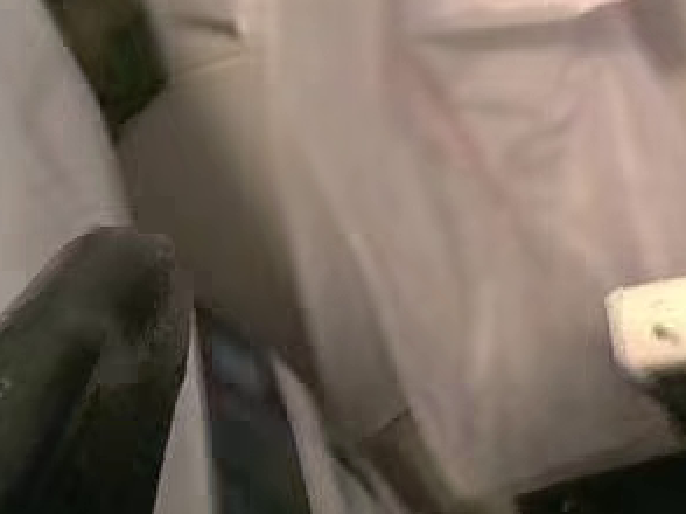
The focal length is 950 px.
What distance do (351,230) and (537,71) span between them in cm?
16.2

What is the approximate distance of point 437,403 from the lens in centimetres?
68.7

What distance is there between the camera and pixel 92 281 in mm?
84

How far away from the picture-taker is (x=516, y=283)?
58.7cm

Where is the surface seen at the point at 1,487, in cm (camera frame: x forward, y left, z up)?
(6.3, 2.2, -1.5)

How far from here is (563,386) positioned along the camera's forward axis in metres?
0.639

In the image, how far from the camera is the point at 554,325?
0.607 metres

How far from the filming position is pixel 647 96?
1.568ft

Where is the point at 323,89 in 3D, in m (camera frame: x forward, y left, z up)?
(0.499, 0.010, 0.088)

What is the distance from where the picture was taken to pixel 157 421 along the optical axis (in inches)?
3.52

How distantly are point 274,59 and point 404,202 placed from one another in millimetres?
109

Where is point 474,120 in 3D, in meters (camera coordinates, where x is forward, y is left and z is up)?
(0.503, -0.072, 0.073)

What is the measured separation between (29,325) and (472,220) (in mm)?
487

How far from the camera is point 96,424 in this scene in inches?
2.87

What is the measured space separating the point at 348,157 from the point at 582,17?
0.151 meters

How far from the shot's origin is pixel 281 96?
20.58 inches

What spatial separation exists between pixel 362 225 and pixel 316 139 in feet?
0.213

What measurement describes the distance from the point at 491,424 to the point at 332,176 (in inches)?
9.35
